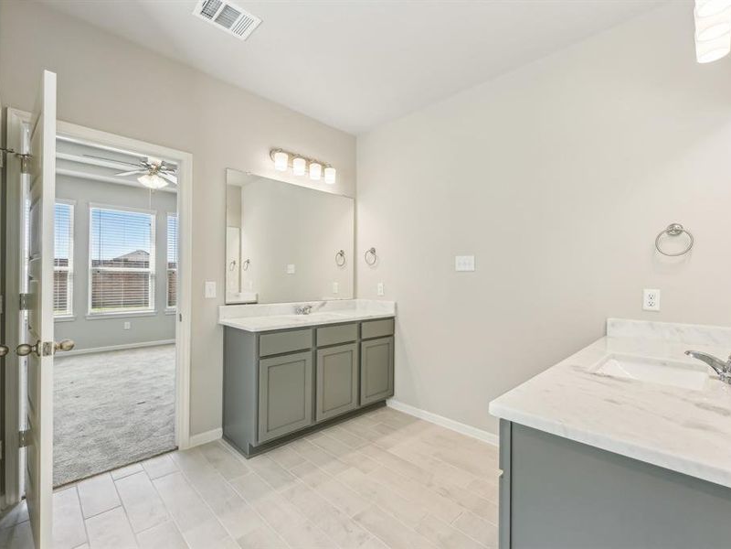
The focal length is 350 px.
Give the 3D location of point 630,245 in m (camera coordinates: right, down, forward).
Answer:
(1.53, -0.17, 1.95)

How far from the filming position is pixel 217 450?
2.53 metres

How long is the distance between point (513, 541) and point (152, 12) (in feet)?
9.75

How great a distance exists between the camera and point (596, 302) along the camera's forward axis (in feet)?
6.82

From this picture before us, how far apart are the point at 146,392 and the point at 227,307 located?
1.92 metres

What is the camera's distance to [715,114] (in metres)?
1.69

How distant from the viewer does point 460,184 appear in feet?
9.19

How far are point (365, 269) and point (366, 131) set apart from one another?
1.41 metres

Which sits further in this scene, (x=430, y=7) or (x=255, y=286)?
(x=255, y=286)

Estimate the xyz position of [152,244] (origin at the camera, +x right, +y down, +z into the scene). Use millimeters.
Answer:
(-3730, -522, 6312)

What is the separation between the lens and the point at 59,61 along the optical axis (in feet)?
6.88

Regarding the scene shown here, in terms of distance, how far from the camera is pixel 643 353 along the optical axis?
5.13ft

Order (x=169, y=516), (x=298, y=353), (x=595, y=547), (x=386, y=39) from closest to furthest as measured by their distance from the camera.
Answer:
(x=595, y=547), (x=169, y=516), (x=386, y=39), (x=298, y=353)

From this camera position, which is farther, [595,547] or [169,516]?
[169,516]

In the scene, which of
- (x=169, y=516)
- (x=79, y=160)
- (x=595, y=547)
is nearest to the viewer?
(x=595, y=547)

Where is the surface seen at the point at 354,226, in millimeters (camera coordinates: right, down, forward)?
(-112, -502, 3668)

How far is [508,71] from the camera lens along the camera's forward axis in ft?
8.22

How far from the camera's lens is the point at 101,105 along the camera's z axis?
2231 millimetres

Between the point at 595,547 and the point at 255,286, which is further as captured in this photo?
the point at 255,286

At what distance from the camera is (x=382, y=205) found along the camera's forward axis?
11.2ft

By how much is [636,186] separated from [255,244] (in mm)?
2686

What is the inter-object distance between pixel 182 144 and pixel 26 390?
68.1 inches

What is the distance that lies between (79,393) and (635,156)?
5.27m
